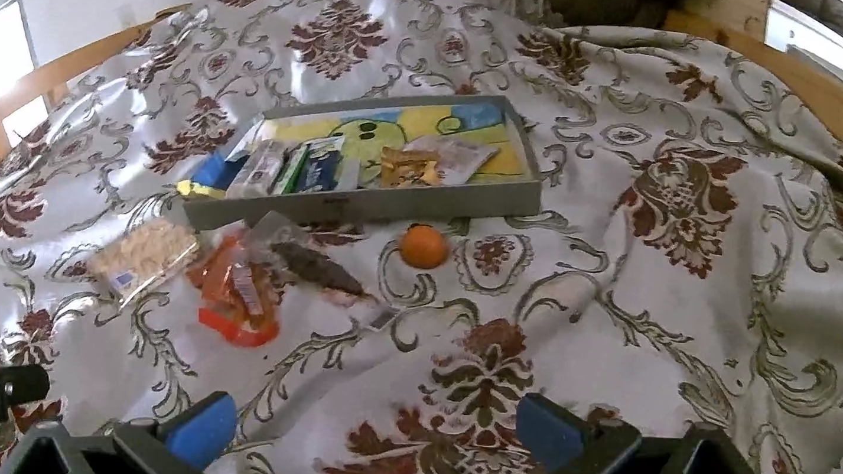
Relative to the gold foil packet at (411, 166), is the small orange at (424, 249) up or down in the image? Answer in JSON.
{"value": "down"}

Compared with 0.07 m, is the small orange at (424, 249) wider? Answer in JSON.
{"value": false}

